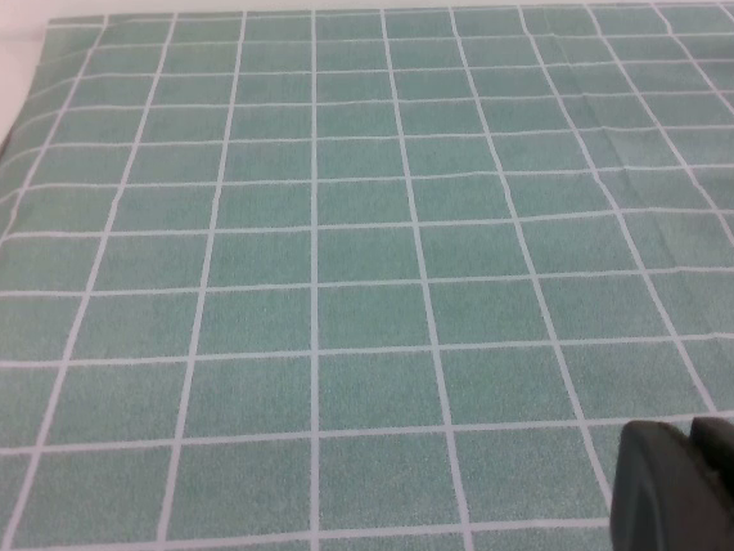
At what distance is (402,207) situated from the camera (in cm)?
38.5

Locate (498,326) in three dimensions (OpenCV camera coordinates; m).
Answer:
(0.054, 0.021, 0.321)

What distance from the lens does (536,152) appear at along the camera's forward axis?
1.390 ft

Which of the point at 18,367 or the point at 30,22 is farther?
the point at 30,22

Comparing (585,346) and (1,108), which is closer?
(585,346)

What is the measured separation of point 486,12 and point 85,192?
0.321 meters

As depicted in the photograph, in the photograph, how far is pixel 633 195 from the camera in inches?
15.43

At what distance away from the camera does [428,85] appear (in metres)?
0.485

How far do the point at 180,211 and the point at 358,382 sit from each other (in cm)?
14.2

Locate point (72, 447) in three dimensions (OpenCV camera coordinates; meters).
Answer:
(-0.103, 0.060, 0.277)

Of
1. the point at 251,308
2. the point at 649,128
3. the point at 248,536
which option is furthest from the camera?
the point at 649,128

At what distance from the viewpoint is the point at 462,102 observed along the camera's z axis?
0.468 metres

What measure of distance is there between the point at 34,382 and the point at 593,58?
39.0 cm

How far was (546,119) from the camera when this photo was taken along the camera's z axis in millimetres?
452

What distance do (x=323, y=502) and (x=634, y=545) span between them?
0.546ft

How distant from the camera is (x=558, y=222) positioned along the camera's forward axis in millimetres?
376

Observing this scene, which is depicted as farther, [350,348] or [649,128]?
[649,128]

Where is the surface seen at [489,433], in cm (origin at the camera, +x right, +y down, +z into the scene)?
(4.4, 5.6, 27.9)

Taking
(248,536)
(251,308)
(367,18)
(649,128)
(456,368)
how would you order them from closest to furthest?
1. (248,536)
2. (456,368)
3. (251,308)
4. (649,128)
5. (367,18)

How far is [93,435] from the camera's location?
28.1cm

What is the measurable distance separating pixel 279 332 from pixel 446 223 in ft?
0.344

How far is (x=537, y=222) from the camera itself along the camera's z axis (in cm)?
37.6

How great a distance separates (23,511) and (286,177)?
0.209m
